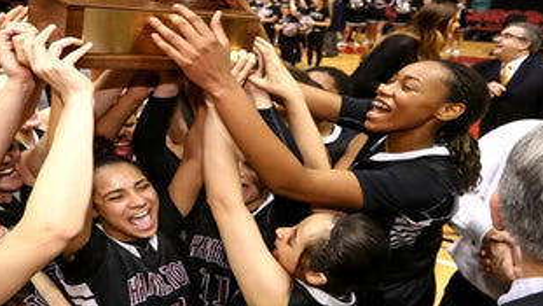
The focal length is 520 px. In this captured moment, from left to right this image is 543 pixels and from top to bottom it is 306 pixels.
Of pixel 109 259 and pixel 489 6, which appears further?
pixel 489 6

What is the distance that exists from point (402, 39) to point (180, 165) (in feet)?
7.48

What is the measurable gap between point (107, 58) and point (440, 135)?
4.36 feet

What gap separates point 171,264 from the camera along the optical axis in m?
1.77

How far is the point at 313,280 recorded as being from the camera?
1.58 metres

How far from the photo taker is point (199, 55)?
1.32 metres

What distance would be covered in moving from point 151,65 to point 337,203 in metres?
0.73

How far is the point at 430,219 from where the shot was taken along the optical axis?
1.88 meters

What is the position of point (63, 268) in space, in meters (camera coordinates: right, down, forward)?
(-0.66, 0.37, 1.59)

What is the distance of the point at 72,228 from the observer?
109 cm

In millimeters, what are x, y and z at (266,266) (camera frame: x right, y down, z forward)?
(-20, 333, 1524)

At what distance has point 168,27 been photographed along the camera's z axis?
1354 millimetres

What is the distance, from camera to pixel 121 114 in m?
1.82

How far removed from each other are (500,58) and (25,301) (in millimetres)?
3807

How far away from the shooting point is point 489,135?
8.72 feet

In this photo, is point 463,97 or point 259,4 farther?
point 259,4

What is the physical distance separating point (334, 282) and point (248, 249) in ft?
0.93

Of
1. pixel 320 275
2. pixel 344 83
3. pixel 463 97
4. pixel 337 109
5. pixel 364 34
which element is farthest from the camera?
pixel 364 34

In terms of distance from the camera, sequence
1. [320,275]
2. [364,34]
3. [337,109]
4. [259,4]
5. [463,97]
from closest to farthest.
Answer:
[320,275] < [463,97] < [337,109] < [259,4] < [364,34]

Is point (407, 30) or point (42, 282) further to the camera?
point (407, 30)

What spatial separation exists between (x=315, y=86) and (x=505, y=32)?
6.54 ft

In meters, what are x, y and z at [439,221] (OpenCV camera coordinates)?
(0.60, 0.25, 1.94)

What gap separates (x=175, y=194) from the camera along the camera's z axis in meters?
1.84
